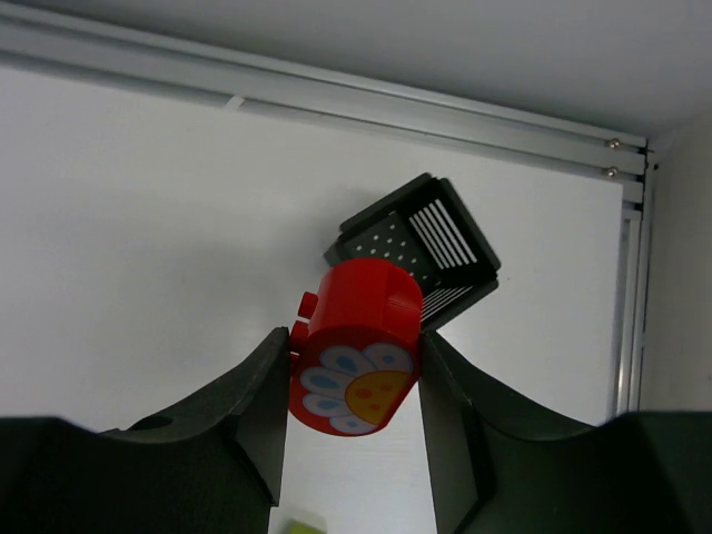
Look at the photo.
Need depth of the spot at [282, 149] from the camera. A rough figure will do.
Around 368 mm.

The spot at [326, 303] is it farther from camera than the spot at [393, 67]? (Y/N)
N.

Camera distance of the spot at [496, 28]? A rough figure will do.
It's roughly 335 mm from the lens.

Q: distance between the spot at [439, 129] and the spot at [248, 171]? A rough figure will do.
Somewhere around 181 mm.

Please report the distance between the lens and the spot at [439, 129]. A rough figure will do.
Around 411 mm.

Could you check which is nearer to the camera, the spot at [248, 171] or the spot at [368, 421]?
Pretty sure it's the spot at [368, 421].

